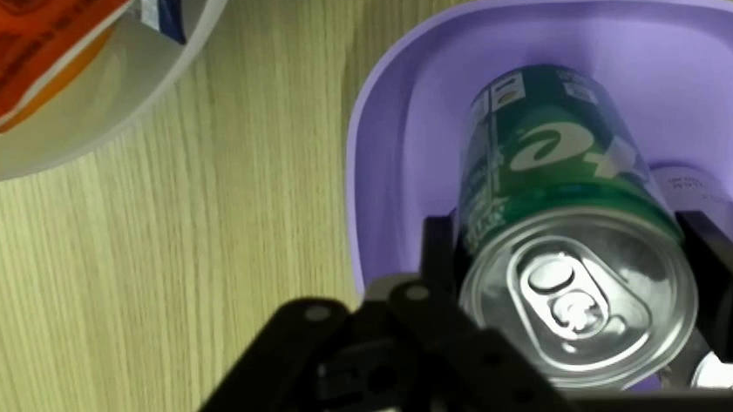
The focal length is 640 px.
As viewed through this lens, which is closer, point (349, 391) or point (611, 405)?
point (611, 405)

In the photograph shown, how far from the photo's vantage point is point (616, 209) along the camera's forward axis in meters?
0.132

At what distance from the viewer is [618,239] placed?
0.442 feet

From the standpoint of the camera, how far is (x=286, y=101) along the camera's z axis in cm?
27.1

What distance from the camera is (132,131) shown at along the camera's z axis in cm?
28.7

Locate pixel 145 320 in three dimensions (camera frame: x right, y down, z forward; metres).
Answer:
(-0.109, 0.057, 0.337)

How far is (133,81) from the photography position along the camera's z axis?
193 mm

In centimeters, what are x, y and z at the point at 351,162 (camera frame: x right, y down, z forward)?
(-0.5, -1.7, 24.6)

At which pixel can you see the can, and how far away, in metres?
(551, 145), 0.154 metres

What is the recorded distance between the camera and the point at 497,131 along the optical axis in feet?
0.570

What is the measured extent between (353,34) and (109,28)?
0.291 ft

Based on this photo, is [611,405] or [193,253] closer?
[611,405]

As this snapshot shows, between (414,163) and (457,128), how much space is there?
2.4 centimetres

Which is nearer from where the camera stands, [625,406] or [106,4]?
[625,406]

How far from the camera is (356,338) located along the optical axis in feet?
0.380

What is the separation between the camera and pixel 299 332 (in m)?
0.113

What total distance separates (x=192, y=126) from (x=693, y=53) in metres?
0.209

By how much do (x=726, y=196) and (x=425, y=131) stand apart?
12.3cm
